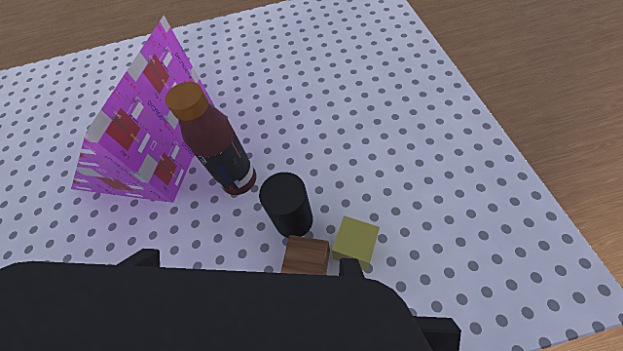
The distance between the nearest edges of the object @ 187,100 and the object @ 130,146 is 1.9 inches.
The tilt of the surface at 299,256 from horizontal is 0 degrees.
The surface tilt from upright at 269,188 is 90 degrees.
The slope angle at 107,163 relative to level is 90 degrees.
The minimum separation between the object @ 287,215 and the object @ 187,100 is 1.8 inches.
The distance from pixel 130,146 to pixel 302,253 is 7.4 inches.
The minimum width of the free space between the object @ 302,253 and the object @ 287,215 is 0.3 inches.
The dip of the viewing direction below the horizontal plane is 60 degrees.
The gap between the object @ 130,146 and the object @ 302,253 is 6.1 inches.
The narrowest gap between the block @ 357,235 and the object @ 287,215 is 1.3 inches.
